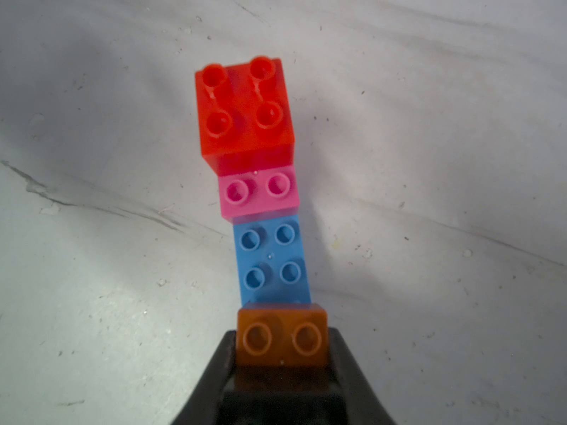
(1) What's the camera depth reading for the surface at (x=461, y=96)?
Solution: From where the picture was taken, the surface at (x=461, y=96) is about 0.147 m away.
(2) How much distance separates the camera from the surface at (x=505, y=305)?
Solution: Along the camera's viewing axis, the surface at (x=505, y=305) is 0.128 m out.
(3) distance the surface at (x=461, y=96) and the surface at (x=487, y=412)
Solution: A straight line from the surface at (x=461, y=96) to the surface at (x=487, y=412) would be 0.160 m long.
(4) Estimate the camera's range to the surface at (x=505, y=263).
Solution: The distance between the lens and the surface at (x=505, y=263) is 0.131 m.
